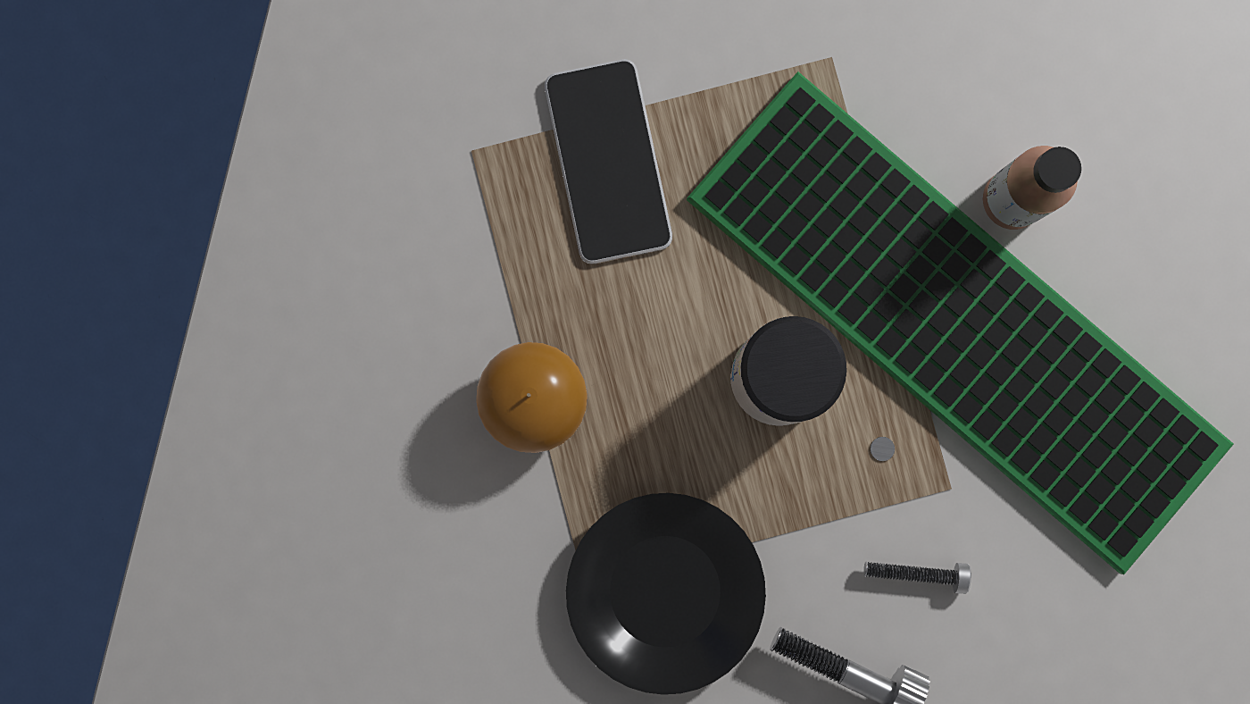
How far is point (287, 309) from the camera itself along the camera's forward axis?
1.231 metres

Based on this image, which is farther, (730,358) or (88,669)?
(88,669)

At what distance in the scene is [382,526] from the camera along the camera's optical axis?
1220 millimetres

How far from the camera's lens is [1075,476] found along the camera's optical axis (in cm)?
120.8

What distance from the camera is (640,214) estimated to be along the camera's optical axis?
48.36 inches

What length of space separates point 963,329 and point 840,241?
0.114m

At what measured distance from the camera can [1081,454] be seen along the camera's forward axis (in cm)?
121.1

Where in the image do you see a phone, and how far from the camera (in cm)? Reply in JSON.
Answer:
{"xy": [608, 162], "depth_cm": 123.1}

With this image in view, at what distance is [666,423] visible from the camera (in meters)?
1.225

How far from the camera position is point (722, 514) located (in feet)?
3.936

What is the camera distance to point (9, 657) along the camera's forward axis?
6.666 feet

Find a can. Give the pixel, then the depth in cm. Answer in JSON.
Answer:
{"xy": [788, 372], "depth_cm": 111.9}

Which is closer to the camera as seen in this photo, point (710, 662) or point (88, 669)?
point (710, 662)

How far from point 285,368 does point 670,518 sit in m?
0.315

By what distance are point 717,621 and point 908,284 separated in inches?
11.49

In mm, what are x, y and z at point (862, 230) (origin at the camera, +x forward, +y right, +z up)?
(1220, 180, 92)

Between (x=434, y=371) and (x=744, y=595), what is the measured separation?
0.289 meters

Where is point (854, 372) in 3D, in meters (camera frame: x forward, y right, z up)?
(1.229, 0.176, -0.015)
